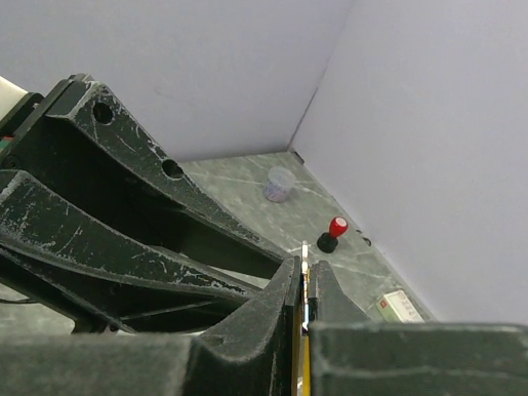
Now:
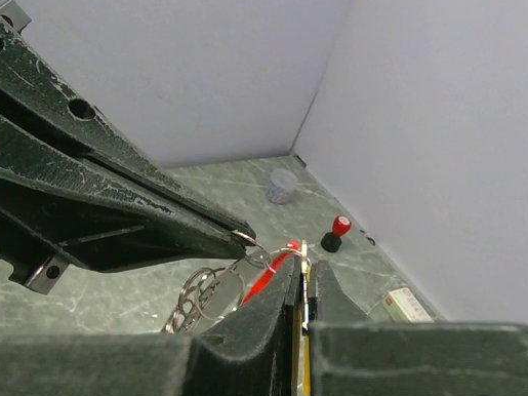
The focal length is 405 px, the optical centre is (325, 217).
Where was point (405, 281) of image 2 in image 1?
[400, 283]
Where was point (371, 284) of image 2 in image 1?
[366, 286]
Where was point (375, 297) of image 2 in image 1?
[370, 299]
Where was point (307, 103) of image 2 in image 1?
[306, 99]
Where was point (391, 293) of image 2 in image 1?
[385, 296]
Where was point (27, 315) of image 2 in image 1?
[18, 315]
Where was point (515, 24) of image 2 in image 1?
[521, 30]
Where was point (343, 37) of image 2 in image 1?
[346, 34]
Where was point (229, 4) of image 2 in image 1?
out of view
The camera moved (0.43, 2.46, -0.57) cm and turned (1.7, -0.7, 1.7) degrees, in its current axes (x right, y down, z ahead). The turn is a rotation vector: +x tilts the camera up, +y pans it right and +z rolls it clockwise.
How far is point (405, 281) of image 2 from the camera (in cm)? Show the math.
In image 1: (400, 283)
Lens distortion: small
Without the rotation = (400, 283) rotated by (-1.7, 0.7, -1.7) degrees = (408, 293)
Shift in y = 293 - 281 = 12 px
Pixels from centre = 293 - 217 = 76 px
Depth = (focal length * move down - pixels from centre * move ahead) / shift = (405 * 2.46 - 76 * (-0.57)) / 12 = (996.3 - (-43.32)) / 12 = 1039.62 / 12 = 86.6 cm
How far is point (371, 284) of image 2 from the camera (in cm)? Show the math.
In image 1: (366, 286)
Lens distortion: small
Without the rotation = (366, 286) rotated by (-1.7, 0.7, -1.7) degrees = (373, 297)
Shift in y = 297 - 284 = 13 px
Pixels from centre = 297 - 217 = 80 px
Depth = (focal length * move down - pixels from centre * move ahead) / shift = (405 * 2.46 - 80 * (-0.57)) / 13 = (996.3 - (-45.6)) / 13 = 1041.9 / 13 = 80.1 cm
